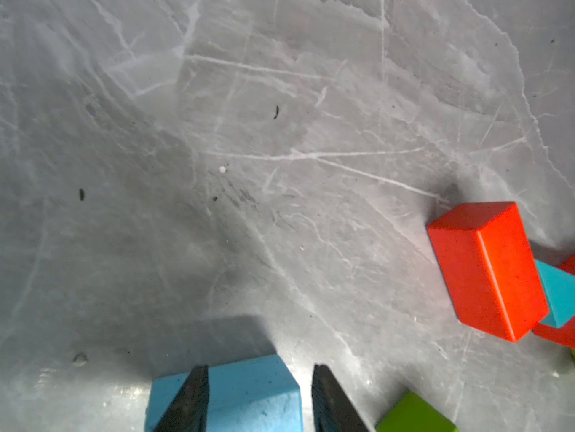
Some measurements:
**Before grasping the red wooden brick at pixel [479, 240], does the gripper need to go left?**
no

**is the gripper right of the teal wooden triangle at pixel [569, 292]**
no

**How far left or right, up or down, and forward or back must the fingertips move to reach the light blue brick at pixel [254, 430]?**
left 0.01 metres, down 0.02 metres, back 0.01 metres

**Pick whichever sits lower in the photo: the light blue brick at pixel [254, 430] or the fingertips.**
the light blue brick at pixel [254, 430]

